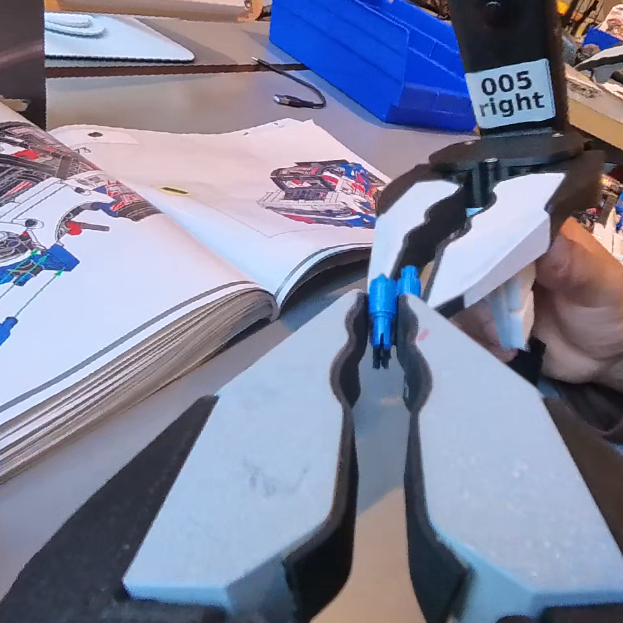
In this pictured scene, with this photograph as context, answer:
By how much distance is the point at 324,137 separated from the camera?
20.38 inches

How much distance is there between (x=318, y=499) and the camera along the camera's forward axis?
0.244 feet

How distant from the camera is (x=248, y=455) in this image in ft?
0.274

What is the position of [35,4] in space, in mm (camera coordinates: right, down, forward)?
(-147, -167, 327)

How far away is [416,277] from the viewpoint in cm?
15.1

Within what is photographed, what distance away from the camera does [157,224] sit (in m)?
0.258

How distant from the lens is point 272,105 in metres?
0.570

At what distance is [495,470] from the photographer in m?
0.075

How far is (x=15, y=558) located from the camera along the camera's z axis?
0.163 metres

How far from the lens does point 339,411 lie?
3.56 inches
